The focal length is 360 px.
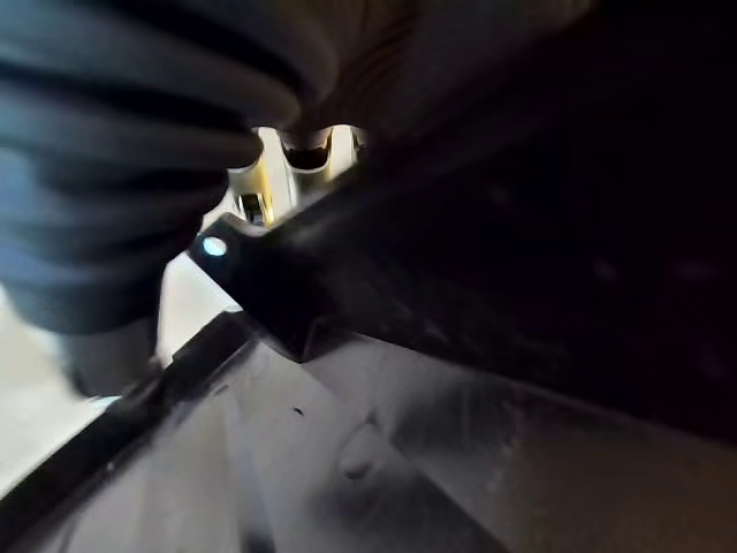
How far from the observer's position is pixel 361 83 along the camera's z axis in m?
0.092

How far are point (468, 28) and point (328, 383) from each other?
105 millimetres

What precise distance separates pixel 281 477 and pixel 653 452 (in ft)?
0.286

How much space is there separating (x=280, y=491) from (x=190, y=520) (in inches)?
1.25

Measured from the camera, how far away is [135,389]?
15.7 cm

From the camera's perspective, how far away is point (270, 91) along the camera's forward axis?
2.48 inches

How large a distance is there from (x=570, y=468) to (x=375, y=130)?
90 mm

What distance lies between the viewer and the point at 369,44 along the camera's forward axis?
0.277ft

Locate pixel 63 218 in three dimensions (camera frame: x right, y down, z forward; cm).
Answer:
(-6.2, -1.6, 7.9)

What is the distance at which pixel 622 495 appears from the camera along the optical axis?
67 mm

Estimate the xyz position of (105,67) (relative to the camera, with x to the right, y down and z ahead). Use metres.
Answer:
(-0.041, -0.038, 0.061)

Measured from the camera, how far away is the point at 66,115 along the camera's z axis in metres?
0.064

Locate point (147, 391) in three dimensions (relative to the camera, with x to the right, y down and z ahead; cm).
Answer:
(-9.0, 4.3, 16.1)

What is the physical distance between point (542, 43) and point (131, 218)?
86 millimetres

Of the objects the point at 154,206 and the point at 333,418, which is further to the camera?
the point at 333,418

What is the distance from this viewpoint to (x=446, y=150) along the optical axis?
0.082 meters

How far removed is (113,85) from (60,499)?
16.7cm

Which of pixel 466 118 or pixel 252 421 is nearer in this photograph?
pixel 466 118

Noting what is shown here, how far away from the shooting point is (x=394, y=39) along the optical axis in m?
0.085

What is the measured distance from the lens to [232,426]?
130 mm

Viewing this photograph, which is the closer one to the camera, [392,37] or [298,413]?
[392,37]
